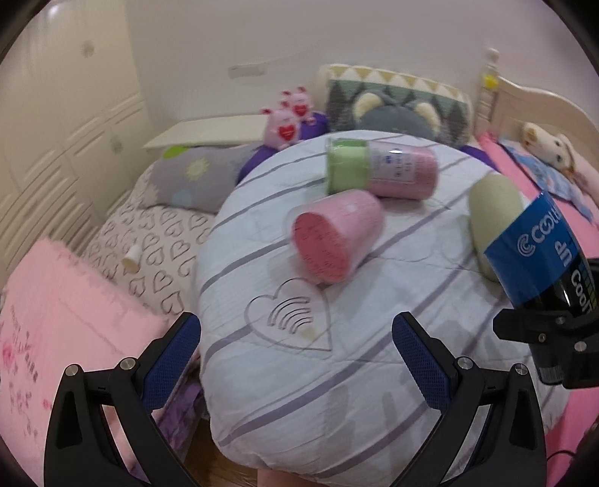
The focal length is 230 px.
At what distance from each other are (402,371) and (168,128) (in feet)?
6.456

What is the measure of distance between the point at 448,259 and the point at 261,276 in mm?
187

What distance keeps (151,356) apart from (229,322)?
10.5 cm

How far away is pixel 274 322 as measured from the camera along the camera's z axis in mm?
168

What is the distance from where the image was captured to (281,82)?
104.7 centimetres

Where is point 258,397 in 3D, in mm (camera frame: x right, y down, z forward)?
(-27, 106, 133)

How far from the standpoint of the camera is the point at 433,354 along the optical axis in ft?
0.230

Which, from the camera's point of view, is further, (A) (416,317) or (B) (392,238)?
(B) (392,238)

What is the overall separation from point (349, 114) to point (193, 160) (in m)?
0.716

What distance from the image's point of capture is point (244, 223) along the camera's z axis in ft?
0.799

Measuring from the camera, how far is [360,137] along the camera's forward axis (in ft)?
1.276

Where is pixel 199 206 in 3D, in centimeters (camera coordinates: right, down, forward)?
(-42.4, -16.0, 91.7)

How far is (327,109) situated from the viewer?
90.2cm

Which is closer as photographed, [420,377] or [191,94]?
[420,377]

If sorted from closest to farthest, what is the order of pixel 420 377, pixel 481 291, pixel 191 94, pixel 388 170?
pixel 420 377, pixel 481 291, pixel 388 170, pixel 191 94

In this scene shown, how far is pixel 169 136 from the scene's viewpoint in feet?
3.904

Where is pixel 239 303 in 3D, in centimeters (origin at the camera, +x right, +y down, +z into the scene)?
(-4.8, 4.8, 18.0)

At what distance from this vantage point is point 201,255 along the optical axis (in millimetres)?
228

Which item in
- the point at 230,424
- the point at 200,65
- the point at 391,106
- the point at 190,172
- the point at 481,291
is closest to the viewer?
the point at 230,424

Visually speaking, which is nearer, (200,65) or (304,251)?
(304,251)

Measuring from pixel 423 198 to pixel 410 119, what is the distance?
690mm

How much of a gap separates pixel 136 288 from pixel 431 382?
0.885 metres

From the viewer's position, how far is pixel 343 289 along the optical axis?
0.186 meters
